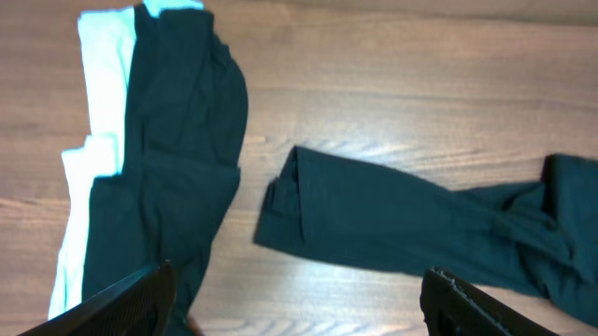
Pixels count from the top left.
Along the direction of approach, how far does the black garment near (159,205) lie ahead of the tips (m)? About 0.305 m.
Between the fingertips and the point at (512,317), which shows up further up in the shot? The fingertips.
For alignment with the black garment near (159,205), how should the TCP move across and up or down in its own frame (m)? 0.208 m to the left, then 0.174 m down.
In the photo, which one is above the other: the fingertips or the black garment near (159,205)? The black garment near (159,205).
